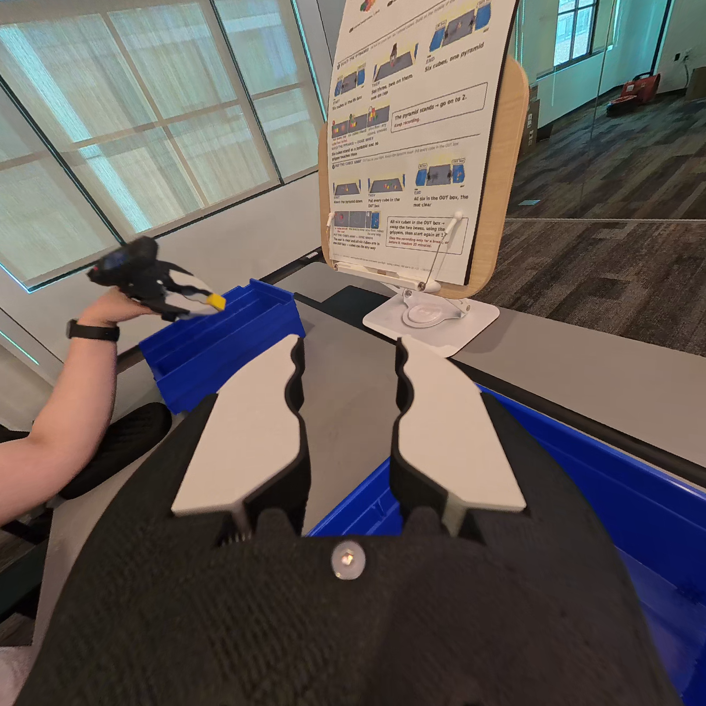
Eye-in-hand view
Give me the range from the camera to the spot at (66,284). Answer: 226 centimeters
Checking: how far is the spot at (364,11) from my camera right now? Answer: 40 centimeters
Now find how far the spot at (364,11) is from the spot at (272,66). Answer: 318 centimeters
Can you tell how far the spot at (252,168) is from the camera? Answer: 281 centimeters
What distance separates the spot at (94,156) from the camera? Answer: 217 centimeters
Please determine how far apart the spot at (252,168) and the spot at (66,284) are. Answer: 183 centimeters
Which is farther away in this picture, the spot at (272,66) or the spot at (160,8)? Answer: the spot at (272,66)
